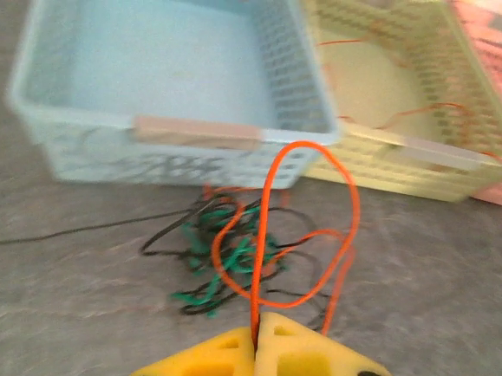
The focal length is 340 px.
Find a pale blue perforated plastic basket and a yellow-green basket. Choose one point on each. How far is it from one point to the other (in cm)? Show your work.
Pale blue perforated plastic basket: at (101, 64), depth ≈ 32.3 cm
Yellow-green basket: at (413, 61), depth ≈ 47.9 cm
Difference in the image plane ≈ 37.9 cm
Depth difference = 47.9 - 32.3 = 15.6 cm
Straight-line distance = √(difference in the image plane² + depth difference²) = √(37.9² + 15.6²) = 41.0 cm
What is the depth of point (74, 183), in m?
0.259
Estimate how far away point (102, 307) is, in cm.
22.2
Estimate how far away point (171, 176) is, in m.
0.264
